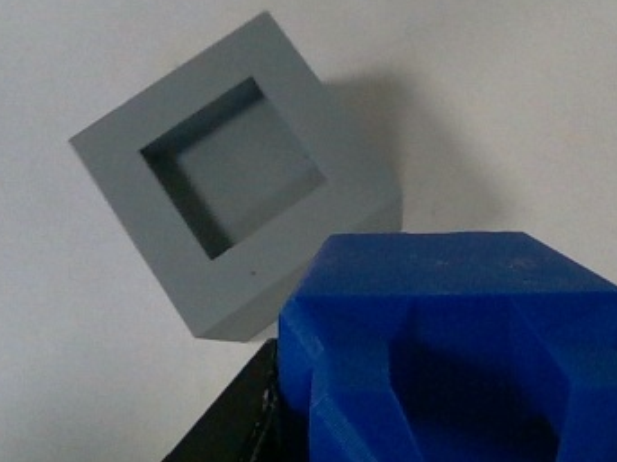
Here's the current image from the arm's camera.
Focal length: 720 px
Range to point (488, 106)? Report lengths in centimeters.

about 34.0 cm

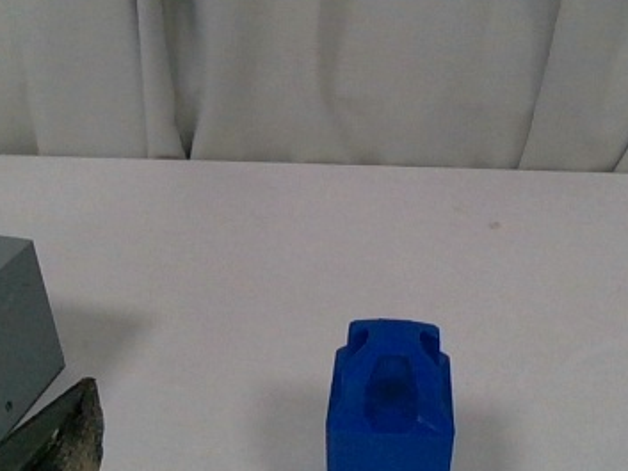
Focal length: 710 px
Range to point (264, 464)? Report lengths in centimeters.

about 32.3 cm

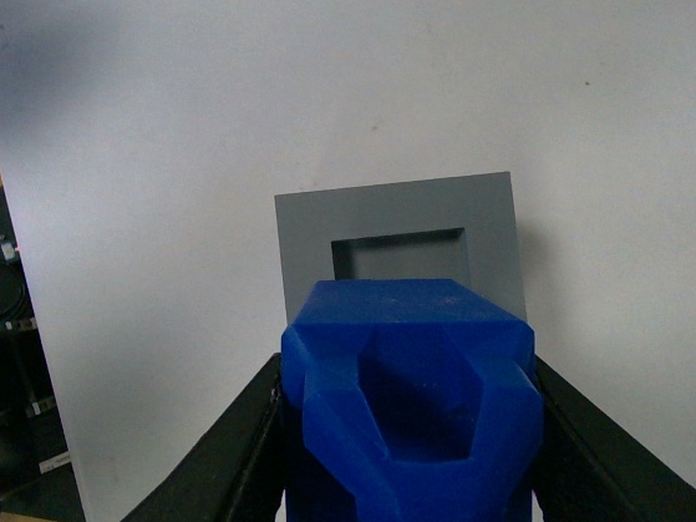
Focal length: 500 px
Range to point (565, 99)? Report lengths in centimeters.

about 27.2 cm

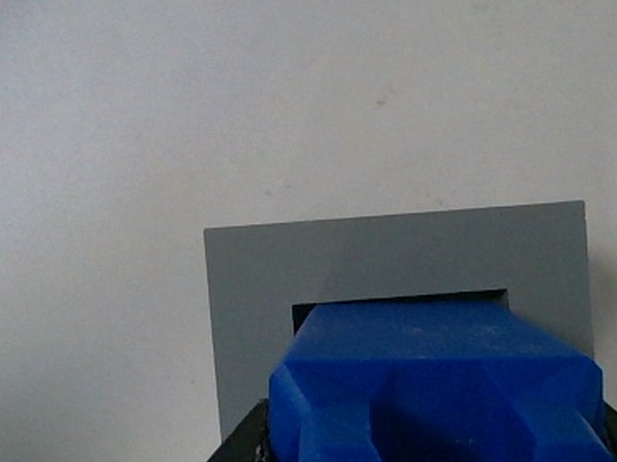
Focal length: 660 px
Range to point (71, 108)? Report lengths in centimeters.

about 24.7 cm

